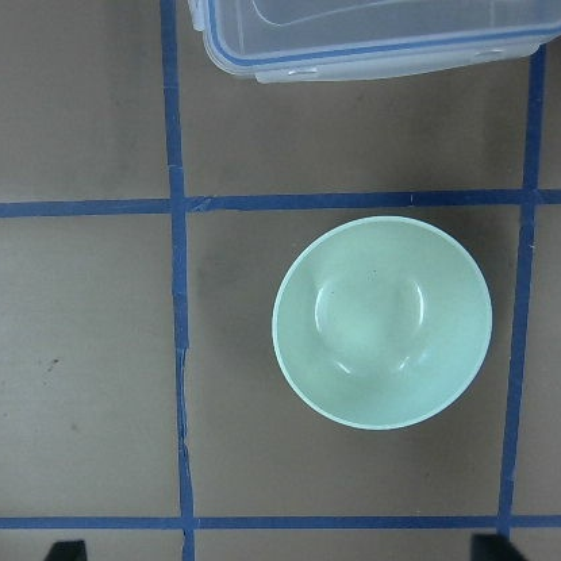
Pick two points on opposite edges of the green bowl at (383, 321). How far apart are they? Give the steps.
True size ~ 13.5 cm
Edge pixels: (304, 400), (459, 245)
Apparent size = sqrt((459 - 304)**2 + (400 - 245)**2) = 219 px
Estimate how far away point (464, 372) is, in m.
0.400
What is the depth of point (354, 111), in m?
0.418
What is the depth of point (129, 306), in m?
0.451
